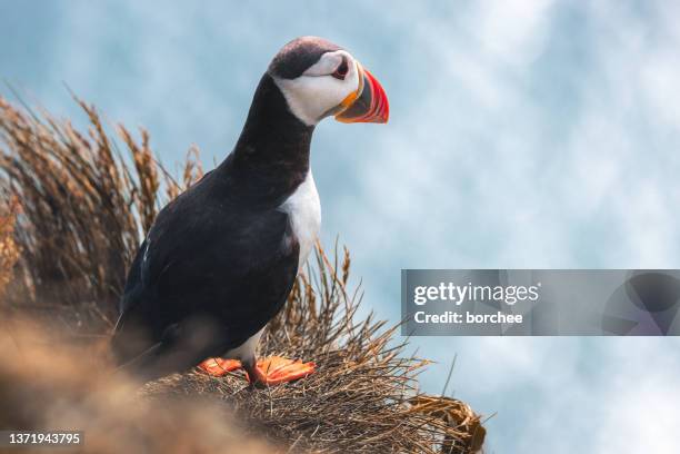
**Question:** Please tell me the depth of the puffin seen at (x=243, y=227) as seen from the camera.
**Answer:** It's roughly 77.6 cm from the lens.

